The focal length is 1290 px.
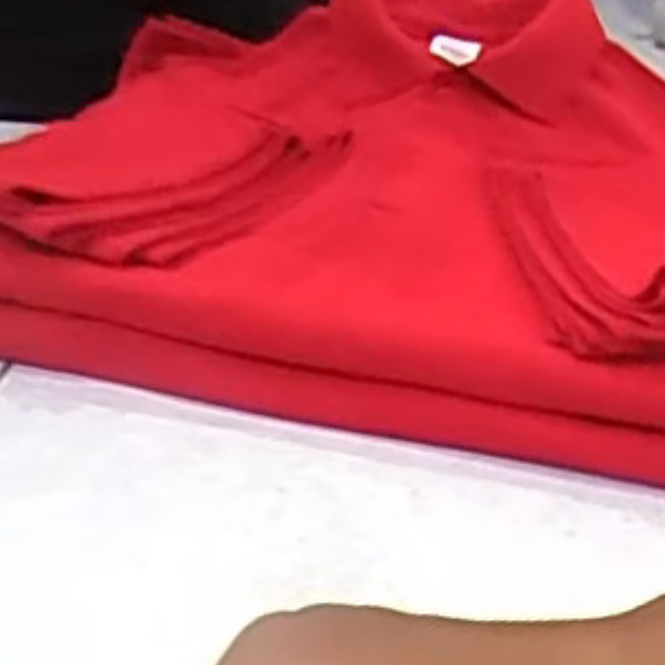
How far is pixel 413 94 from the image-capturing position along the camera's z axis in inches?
34.16

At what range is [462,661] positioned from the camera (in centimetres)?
22.1

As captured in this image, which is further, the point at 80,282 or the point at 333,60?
the point at 333,60

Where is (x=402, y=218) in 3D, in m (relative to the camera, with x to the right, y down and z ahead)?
(0.043, -0.069, 0.792)

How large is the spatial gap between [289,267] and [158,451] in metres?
0.145

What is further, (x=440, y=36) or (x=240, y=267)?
(x=440, y=36)

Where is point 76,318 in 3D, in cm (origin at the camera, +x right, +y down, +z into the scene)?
(-14.6, -0.8, 75.7)

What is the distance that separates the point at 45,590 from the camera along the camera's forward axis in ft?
2.030

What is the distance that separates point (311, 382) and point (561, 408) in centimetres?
14.1

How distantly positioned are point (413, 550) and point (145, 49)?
52.5cm

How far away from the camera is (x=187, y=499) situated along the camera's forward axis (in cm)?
68.0

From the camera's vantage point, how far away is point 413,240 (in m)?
0.775

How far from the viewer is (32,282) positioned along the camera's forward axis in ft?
2.477

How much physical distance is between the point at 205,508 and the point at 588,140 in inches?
14.25

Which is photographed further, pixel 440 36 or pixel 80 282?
pixel 440 36

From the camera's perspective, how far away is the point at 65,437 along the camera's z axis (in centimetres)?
71.3

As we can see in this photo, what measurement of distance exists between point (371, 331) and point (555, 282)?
10.7 cm

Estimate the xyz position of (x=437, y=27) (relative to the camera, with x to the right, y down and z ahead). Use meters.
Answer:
(0.073, -0.208, 0.897)

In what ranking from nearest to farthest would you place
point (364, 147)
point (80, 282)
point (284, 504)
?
point (284, 504) → point (80, 282) → point (364, 147)

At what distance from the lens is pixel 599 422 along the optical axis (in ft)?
2.269

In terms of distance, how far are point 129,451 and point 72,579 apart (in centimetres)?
9.7

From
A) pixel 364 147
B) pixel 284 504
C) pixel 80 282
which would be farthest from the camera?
pixel 364 147

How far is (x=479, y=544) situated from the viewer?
0.676m
